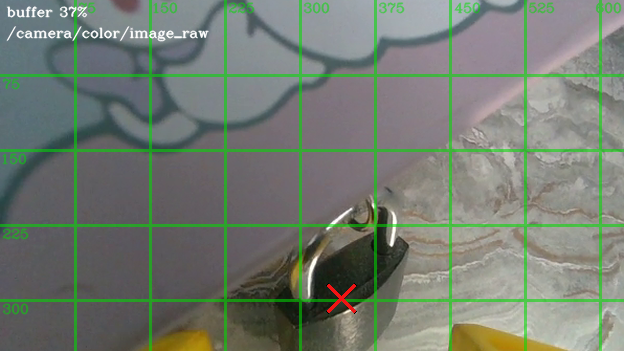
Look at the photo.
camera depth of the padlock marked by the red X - 9 cm
